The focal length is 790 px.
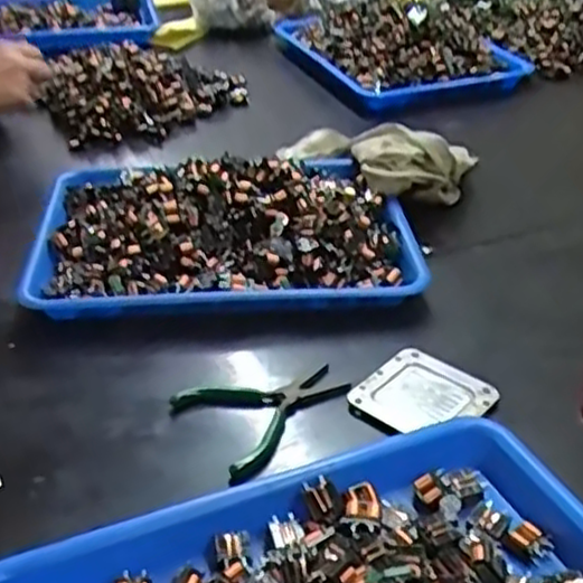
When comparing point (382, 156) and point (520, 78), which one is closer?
point (382, 156)

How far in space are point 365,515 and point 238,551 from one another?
0.074 meters

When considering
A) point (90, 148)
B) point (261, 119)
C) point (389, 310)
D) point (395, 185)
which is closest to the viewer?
point (389, 310)

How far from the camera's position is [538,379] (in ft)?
1.940

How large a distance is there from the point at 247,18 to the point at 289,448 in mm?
956

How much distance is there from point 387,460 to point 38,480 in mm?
221

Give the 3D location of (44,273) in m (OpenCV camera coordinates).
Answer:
(-0.213, -0.016, 0.669)

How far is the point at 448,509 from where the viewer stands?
17.85 inches

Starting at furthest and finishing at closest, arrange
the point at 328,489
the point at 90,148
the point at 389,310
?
the point at 90,148 > the point at 389,310 > the point at 328,489

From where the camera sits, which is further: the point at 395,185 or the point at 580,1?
the point at 580,1

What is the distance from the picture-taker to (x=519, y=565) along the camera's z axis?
431 millimetres

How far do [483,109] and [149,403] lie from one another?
2.265 feet

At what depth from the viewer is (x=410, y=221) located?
753 mm

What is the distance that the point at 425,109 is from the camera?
40.57 inches

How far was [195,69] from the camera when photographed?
3.487 feet

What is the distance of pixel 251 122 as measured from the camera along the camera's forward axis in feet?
3.421

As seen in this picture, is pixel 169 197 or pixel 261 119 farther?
pixel 261 119

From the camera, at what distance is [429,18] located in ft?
3.584

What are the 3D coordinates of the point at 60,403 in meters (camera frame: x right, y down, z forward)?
(-0.162, 0.079, 0.542)

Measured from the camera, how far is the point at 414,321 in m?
0.636

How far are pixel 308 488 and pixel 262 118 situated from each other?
2.277 feet

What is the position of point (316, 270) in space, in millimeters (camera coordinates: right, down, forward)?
(20, -17, 657)
